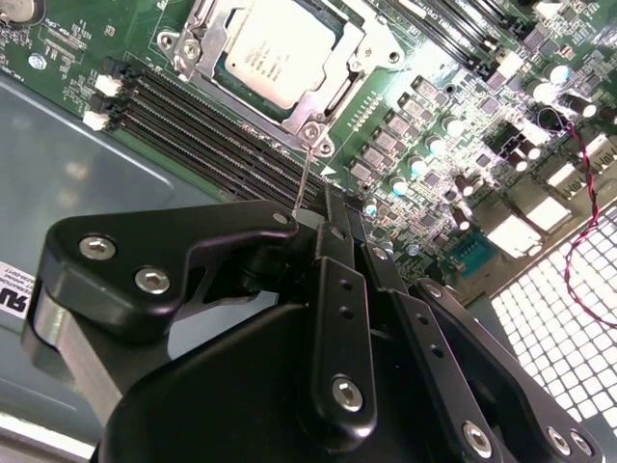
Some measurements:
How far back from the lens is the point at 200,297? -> 9.5 cm
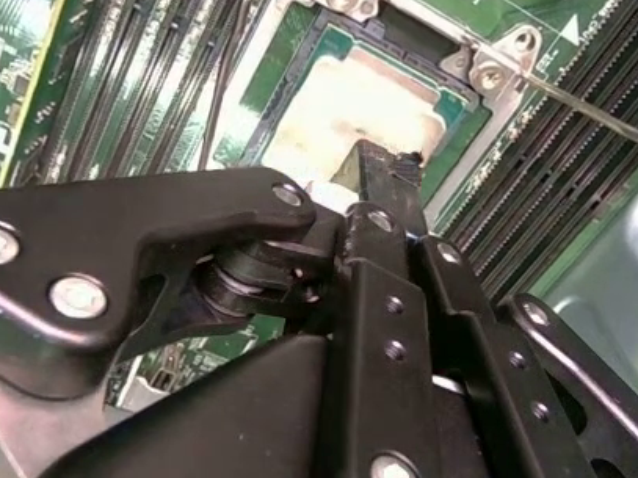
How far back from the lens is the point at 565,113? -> 17.4 cm
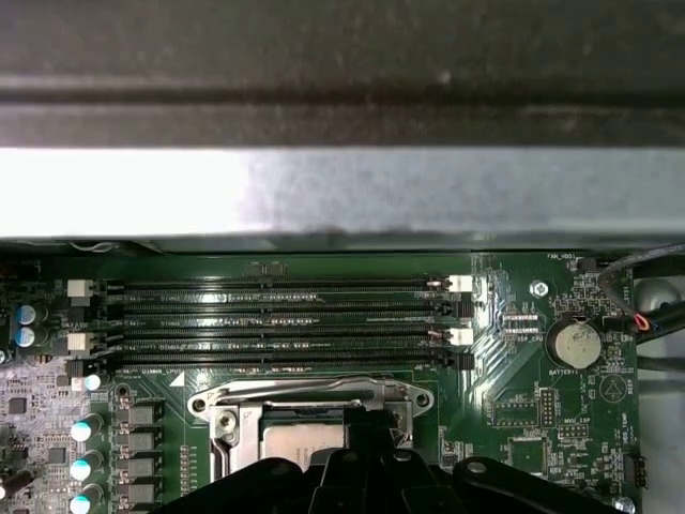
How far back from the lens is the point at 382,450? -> 12.1 cm
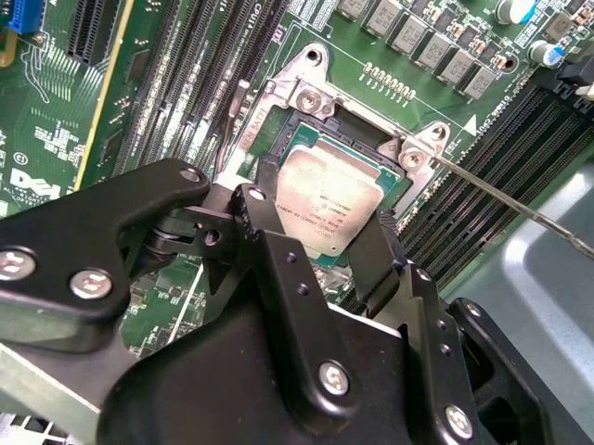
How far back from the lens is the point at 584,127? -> 13.9 cm
